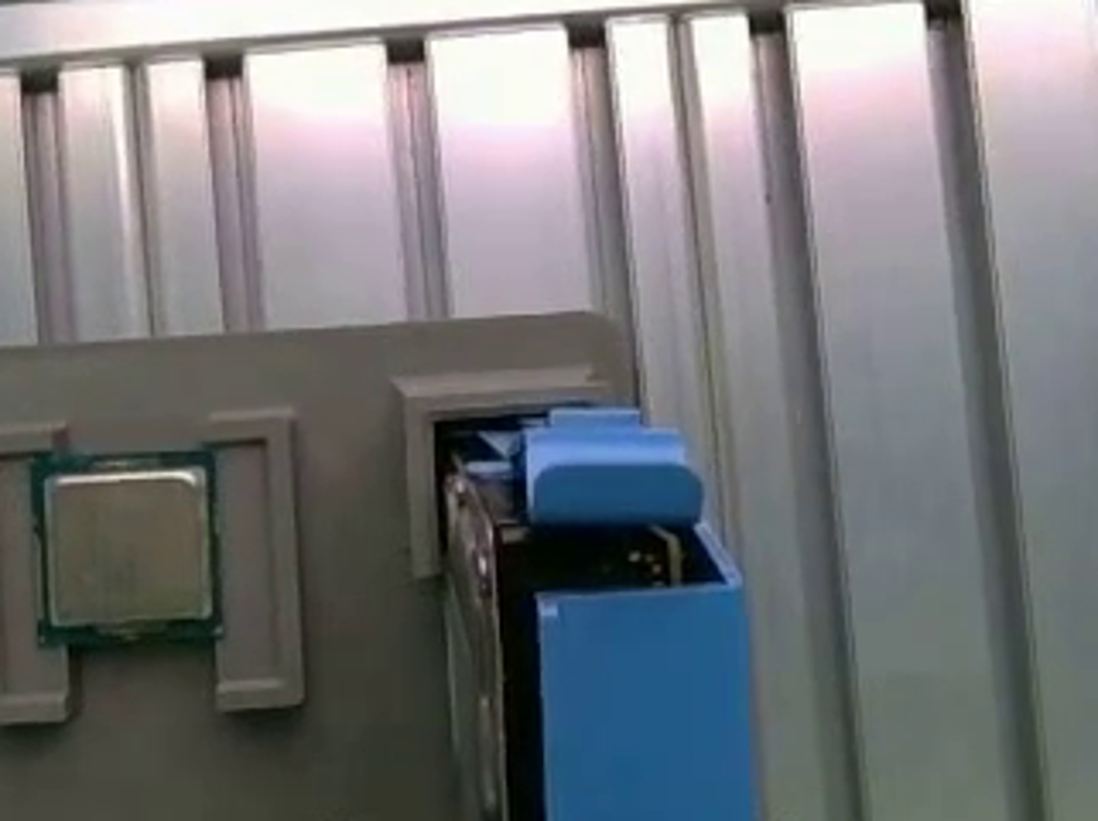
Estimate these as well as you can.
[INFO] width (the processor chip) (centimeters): 3.4
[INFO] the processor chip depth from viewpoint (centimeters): 26.5
